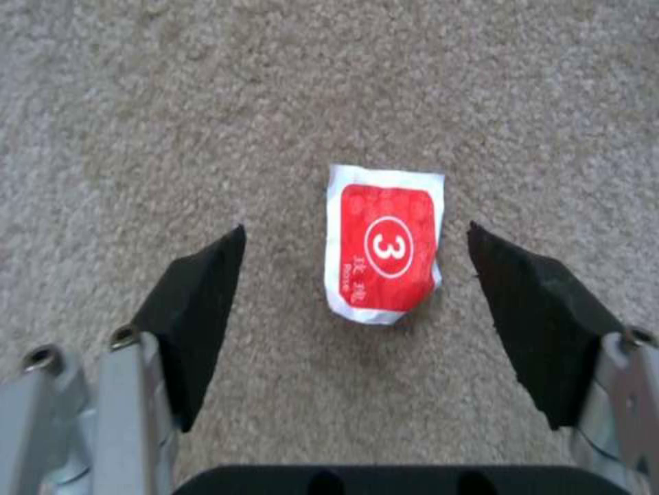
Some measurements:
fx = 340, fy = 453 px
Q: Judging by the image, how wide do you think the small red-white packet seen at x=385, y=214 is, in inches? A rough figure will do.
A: That'd be about 2 inches.
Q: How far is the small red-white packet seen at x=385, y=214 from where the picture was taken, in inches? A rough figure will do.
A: The depth is 5 inches.
